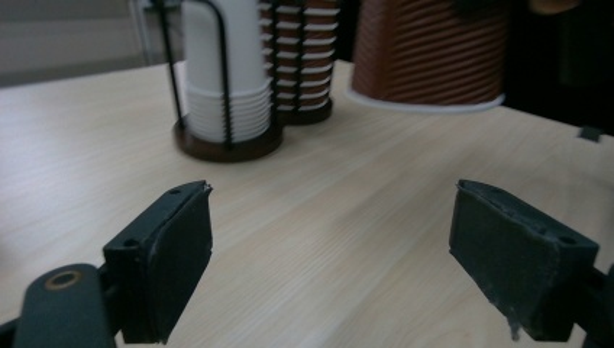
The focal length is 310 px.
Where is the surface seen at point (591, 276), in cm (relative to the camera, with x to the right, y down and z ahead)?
(5.7, 2.0, 6.2)

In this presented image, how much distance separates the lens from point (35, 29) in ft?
3.941

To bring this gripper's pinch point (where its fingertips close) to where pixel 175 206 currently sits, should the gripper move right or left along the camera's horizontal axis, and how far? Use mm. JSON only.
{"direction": "left", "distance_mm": 43}

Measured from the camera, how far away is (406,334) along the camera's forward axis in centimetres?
15.1

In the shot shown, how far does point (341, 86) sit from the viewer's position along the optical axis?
47.0cm

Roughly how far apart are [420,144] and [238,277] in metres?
0.237

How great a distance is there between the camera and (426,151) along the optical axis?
0.313 m

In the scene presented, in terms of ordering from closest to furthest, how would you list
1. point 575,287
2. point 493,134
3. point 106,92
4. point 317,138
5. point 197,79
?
point 575,287 → point 197,79 → point 317,138 → point 493,134 → point 106,92

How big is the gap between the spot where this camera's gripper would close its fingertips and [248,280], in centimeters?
9.0

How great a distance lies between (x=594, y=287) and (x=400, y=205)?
0.581 ft

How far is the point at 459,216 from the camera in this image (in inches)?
3.65

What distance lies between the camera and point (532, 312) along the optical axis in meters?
0.067

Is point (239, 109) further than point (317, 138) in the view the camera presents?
No

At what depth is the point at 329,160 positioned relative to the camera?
0.285 m

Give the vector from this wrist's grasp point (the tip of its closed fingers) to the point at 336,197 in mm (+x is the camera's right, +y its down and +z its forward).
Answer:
(13, 12, 127)

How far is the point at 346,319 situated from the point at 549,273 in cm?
11.1

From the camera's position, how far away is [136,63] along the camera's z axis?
59.05 inches

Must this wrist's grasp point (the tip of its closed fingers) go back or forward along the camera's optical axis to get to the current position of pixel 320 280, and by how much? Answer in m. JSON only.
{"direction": "forward", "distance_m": 0.062}

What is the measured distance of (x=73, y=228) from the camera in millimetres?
196

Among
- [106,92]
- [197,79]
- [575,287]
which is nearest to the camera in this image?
[575,287]

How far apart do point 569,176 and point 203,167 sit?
33.5 centimetres

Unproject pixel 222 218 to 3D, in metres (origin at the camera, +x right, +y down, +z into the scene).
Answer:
(-0.056, 0.030, 0.212)

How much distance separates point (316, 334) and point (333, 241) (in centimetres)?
6.3

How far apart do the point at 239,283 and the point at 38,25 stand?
5.130 feet

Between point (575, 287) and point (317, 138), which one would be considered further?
point (317, 138)

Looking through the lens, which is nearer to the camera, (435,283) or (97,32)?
(435,283)

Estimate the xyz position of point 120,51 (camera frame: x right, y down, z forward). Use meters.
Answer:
(-0.849, -0.560, 1.430)
